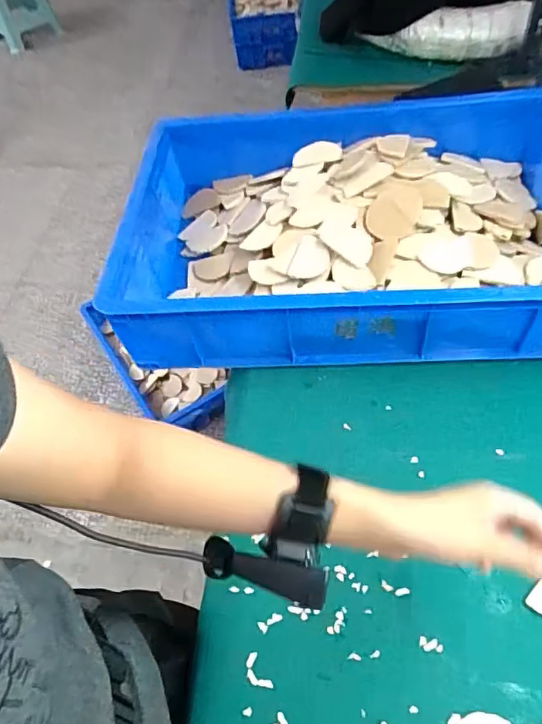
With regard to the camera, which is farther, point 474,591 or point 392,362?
point 392,362

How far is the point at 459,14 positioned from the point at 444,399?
896 millimetres

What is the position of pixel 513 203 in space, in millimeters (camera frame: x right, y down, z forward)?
(348, -220, 730)

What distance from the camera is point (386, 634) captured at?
44.4 centimetres

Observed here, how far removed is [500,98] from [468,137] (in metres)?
0.066

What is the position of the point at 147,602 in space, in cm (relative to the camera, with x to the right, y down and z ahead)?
(-11.0, 21.9, 44.1)

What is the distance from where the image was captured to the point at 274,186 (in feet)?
2.754

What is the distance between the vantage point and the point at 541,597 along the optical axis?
1.443 feet

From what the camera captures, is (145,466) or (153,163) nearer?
(145,466)

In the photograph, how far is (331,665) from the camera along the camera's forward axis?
0.433m

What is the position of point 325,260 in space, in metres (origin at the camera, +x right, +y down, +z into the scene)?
(0.073, -0.124, 0.659)

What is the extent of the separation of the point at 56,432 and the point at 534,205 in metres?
0.757

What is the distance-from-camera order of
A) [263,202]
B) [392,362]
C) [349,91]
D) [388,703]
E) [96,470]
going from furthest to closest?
[349,91] > [263,202] > [392,362] > [388,703] > [96,470]

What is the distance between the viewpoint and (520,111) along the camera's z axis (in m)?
0.768

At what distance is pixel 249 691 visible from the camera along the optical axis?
425 mm

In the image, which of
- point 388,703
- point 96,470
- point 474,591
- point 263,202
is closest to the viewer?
point 96,470

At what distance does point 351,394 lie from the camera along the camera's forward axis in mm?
621

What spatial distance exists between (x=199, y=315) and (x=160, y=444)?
0.287m

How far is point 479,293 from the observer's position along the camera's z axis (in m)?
0.541

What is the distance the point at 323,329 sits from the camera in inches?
24.35

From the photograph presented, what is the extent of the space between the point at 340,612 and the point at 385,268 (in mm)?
418

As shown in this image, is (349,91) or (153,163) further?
(349,91)

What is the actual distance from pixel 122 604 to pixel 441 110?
2.597 feet
